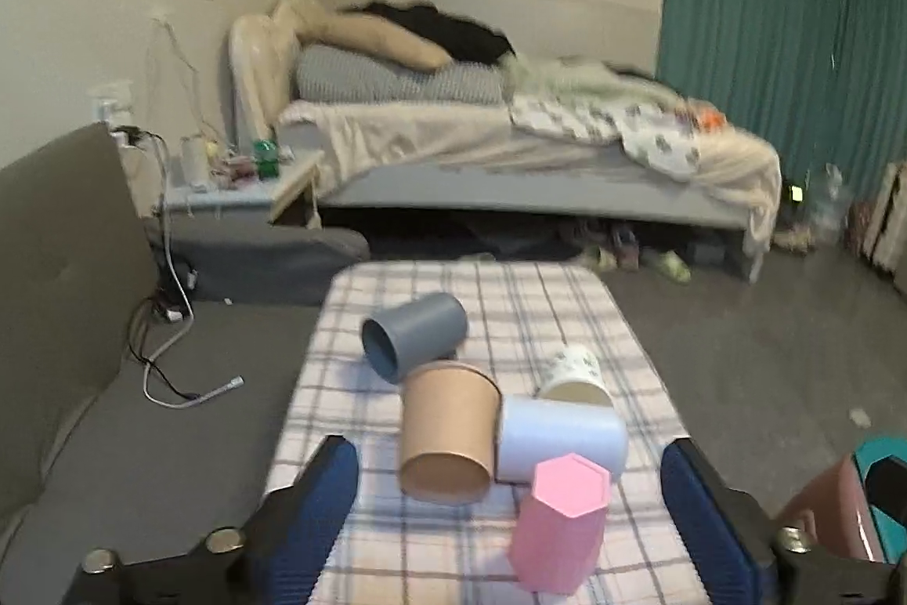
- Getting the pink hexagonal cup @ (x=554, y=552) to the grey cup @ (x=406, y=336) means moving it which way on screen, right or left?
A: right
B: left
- B: left
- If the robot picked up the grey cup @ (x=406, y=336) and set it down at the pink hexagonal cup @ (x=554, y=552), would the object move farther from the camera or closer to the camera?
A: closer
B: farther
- A: closer
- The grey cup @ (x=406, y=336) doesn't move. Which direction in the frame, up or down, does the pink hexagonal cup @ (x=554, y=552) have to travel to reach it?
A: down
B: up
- B: up
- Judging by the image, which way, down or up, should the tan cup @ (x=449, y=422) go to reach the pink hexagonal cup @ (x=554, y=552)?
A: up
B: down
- B: down
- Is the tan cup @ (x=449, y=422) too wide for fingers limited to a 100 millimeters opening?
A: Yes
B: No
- B: No
